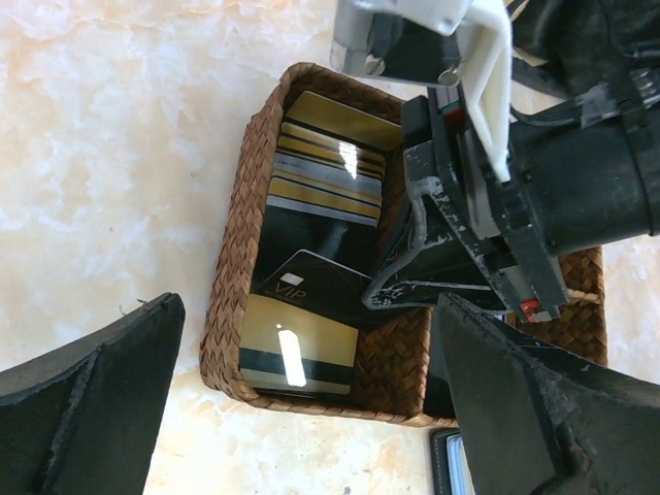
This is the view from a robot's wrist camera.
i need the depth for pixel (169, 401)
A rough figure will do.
~262 mm
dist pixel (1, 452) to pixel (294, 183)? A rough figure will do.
~256 mm
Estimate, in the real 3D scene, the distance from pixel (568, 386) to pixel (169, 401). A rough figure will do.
~240 mm
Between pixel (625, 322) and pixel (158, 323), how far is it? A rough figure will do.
~479 mm
